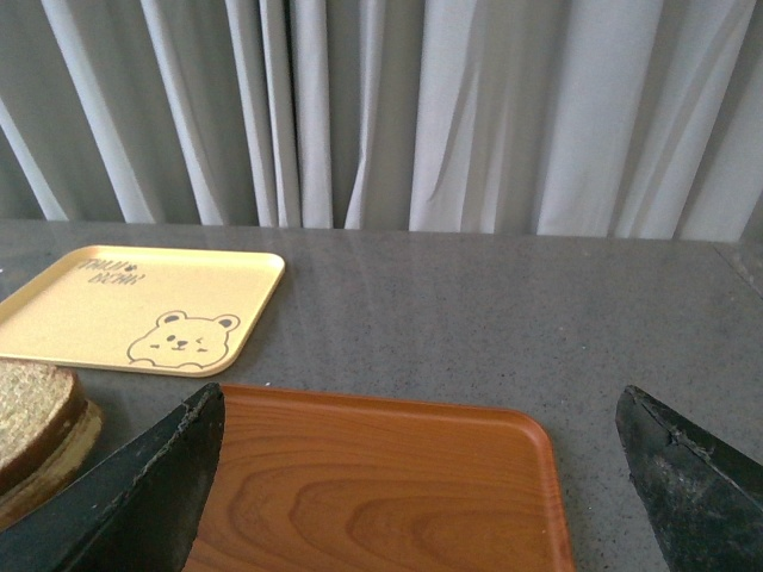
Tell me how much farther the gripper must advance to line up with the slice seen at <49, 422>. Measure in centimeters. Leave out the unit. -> 15.2
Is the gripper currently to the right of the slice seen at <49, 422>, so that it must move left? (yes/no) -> yes
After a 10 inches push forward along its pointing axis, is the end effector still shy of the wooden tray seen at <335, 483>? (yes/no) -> no
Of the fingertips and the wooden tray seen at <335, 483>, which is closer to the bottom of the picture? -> the wooden tray seen at <335, 483>
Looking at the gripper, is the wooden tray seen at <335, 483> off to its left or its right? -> left
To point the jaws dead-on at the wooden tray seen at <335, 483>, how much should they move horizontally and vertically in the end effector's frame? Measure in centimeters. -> left 4.3 and down 23.2
